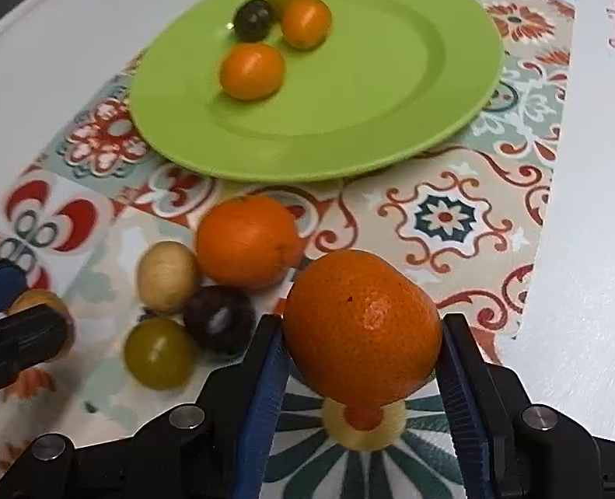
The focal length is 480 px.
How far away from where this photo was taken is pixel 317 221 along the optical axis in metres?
0.21

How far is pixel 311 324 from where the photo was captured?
0.11 metres

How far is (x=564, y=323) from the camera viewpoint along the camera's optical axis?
167 mm

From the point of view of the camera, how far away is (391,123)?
220 millimetres

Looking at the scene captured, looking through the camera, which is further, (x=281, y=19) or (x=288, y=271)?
(x=281, y=19)

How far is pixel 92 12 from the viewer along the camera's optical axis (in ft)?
1.29

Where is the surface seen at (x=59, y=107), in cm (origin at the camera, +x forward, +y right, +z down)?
(30.5, -18.3, -9.7)

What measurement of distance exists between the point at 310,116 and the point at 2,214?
19.7 cm

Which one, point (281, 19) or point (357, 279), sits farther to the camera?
point (281, 19)

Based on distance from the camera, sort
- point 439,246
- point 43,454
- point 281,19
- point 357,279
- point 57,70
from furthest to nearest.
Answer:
point 57,70
point 281,19
point 439,246
point 357,279
point 43,454

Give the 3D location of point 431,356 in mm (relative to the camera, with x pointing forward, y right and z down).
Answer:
(110, 29, 26)

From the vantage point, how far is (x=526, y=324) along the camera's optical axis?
170 mm

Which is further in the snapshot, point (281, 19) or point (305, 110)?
point (281, 19)

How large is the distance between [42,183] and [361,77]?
7.99 inches

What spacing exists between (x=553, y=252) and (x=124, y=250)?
0.20 metres

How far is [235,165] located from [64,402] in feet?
0.43

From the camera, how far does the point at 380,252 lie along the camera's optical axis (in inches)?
7.82

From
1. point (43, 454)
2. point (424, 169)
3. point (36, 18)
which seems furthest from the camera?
point (36, 18)

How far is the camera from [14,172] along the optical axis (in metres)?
0.27

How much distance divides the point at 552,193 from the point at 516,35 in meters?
0.14

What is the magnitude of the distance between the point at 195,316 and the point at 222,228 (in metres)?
0.03

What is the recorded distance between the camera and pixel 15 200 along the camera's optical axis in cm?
25.7

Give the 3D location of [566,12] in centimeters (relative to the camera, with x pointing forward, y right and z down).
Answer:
(28.4, 18.9, -17.2)
